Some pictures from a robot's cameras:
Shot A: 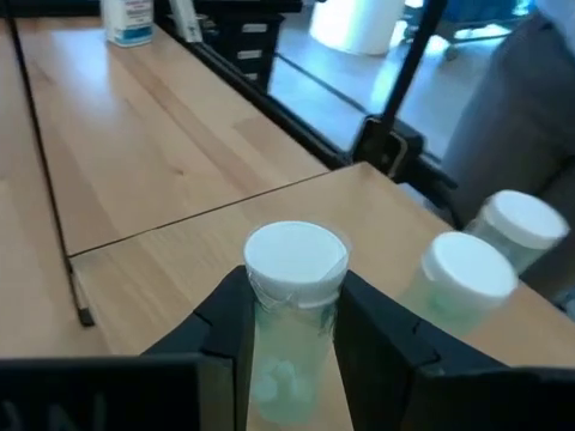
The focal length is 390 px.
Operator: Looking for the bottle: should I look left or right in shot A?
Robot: right
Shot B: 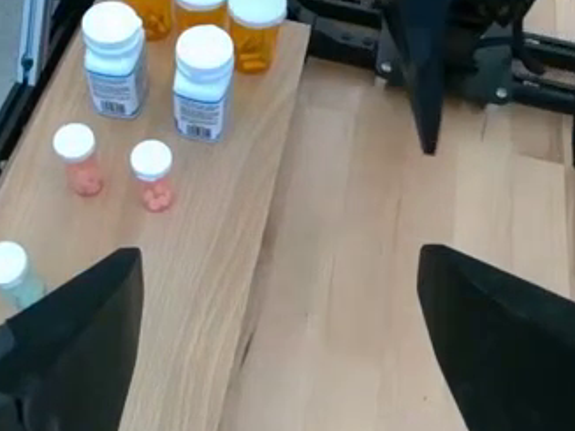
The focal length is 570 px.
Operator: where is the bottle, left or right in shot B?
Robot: left
